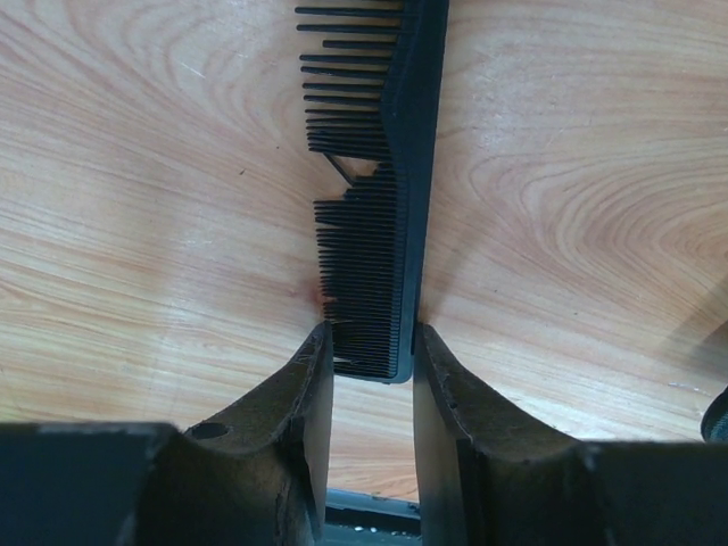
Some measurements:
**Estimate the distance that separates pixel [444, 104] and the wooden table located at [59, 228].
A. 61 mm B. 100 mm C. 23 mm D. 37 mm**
B

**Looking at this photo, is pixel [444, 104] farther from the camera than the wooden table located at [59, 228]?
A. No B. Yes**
A

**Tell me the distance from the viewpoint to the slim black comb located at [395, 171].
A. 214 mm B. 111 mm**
B

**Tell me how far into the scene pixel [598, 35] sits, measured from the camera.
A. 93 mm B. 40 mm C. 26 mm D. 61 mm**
A

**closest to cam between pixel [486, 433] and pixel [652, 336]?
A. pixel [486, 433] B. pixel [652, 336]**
A

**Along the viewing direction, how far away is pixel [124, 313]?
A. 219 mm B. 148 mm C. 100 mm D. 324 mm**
B

